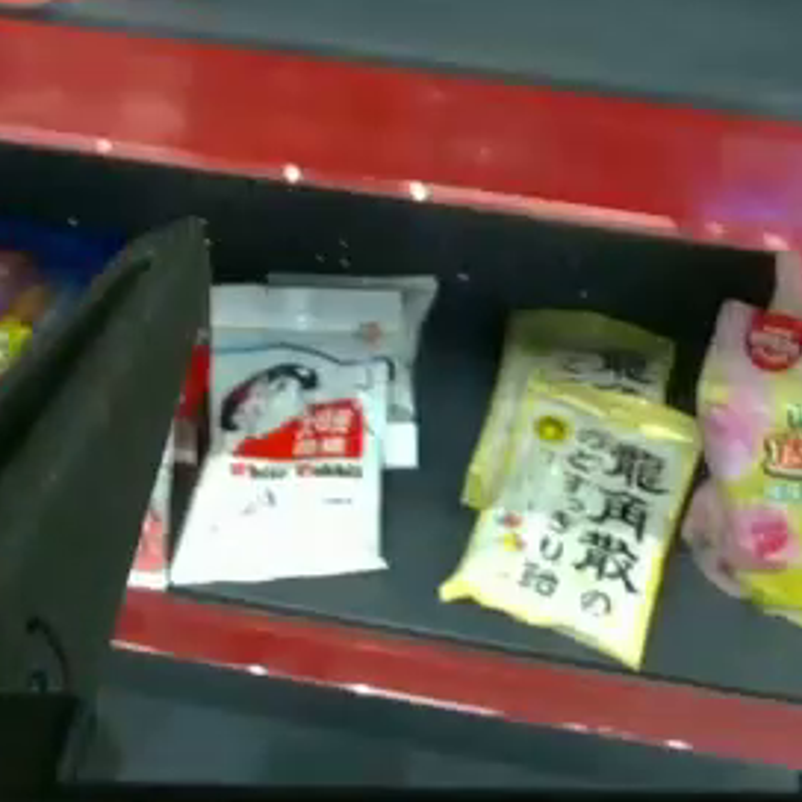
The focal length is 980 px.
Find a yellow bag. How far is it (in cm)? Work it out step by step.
Pixel: (573, 535)
Endpoints: (502, 485), (669, 545)
Size in pixels = sqrt((669 - 502)^2 + (545 - 485)^2) = 177 px
Real size: about 11.9 cm
Distance = focal length * real size / size in pixels = 980 * 11.9 / 177 = 65.9 cm
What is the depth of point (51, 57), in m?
0.326
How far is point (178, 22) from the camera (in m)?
0.324
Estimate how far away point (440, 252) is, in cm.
80.0
